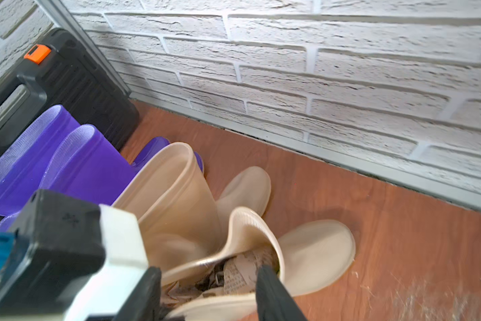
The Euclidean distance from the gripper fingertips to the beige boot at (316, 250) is 0.32 metres.
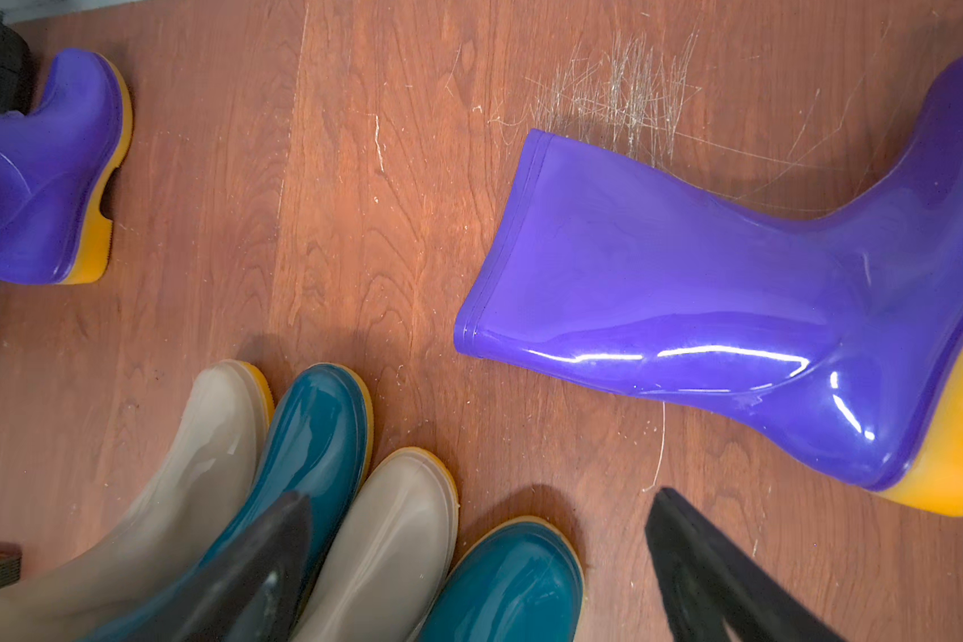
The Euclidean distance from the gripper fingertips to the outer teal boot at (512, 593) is 0.19 metres.
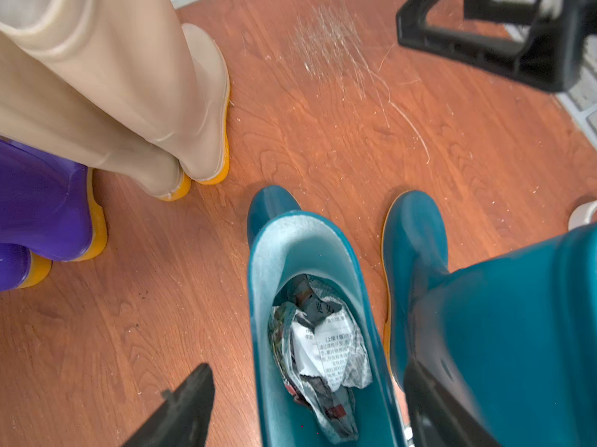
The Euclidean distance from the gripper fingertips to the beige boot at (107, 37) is 0.20 metres.
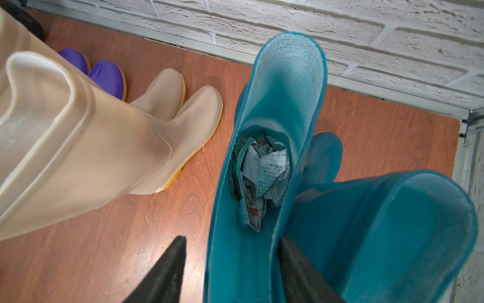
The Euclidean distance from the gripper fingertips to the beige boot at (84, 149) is 0.14 metres.
